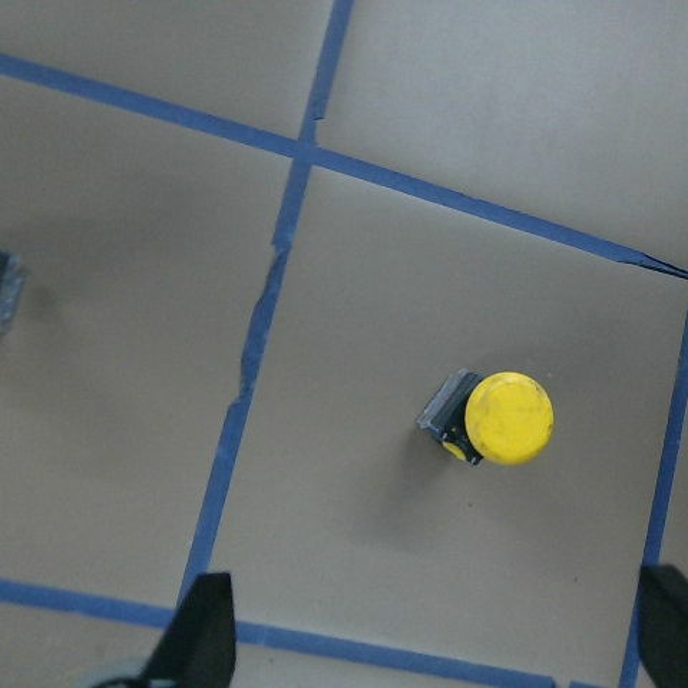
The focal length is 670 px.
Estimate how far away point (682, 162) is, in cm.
39.3
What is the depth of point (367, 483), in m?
0.337
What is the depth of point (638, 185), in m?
0.385
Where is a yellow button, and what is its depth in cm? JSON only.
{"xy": [510, 412], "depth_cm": 27.7}
